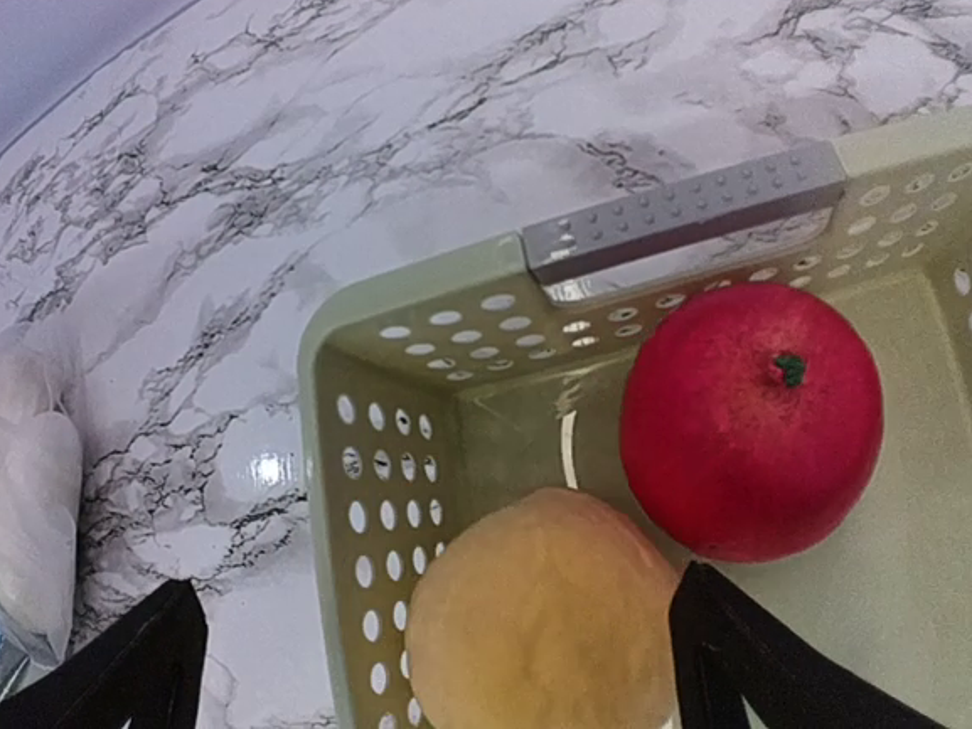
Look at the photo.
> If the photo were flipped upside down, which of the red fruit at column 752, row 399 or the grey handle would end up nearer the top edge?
The red fruit
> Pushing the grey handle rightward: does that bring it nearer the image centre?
No
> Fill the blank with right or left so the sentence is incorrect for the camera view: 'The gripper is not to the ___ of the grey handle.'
Left
